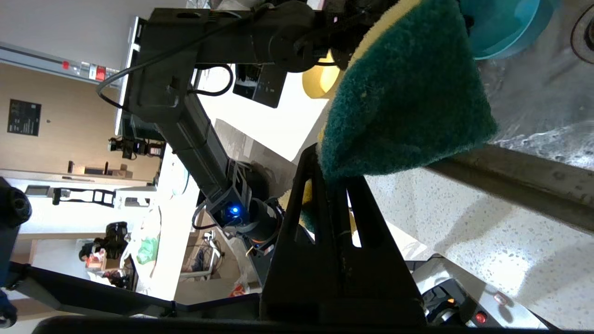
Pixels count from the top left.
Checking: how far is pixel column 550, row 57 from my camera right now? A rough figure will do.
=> around 50 cm
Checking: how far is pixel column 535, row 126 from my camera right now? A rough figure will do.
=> around 51 cm
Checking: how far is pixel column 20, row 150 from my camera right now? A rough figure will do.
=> around 275 cm
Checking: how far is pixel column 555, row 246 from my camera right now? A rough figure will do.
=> around 31 cm
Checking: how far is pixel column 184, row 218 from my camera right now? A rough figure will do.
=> around 130 cm
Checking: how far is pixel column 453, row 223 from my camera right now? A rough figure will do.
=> around 39 cm
